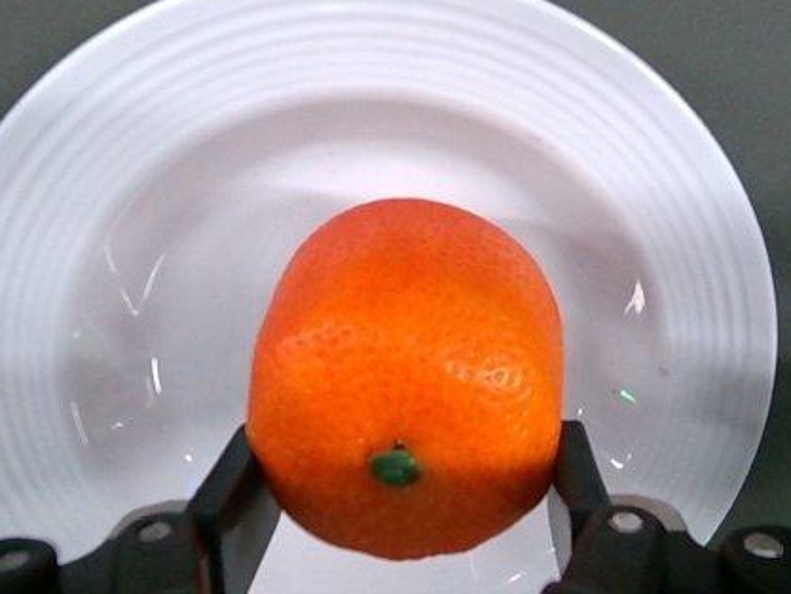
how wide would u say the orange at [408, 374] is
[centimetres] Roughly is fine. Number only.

6

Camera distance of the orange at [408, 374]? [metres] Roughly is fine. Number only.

0.13

